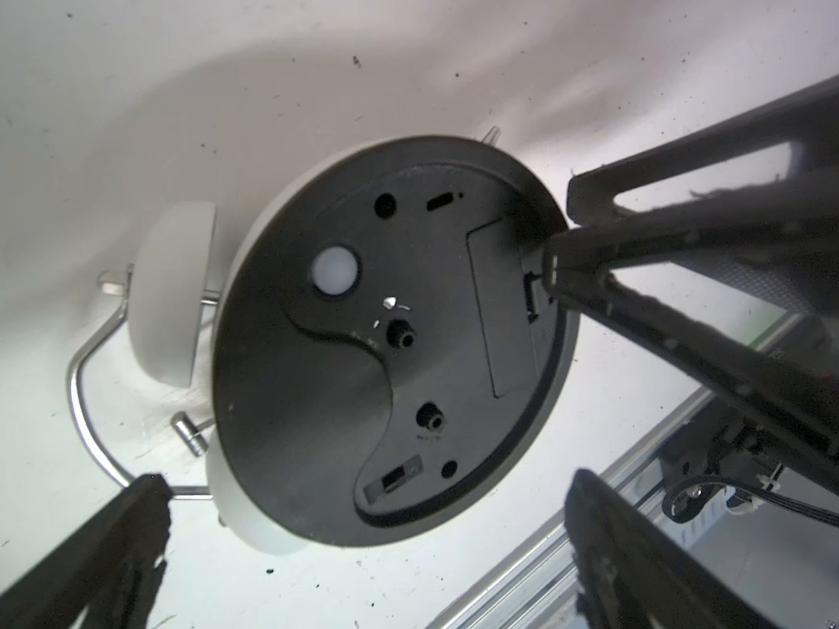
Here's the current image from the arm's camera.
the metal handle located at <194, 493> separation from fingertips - 10.2 cm
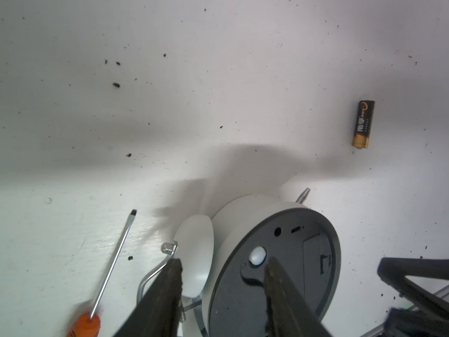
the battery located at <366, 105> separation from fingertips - 22.2 cm
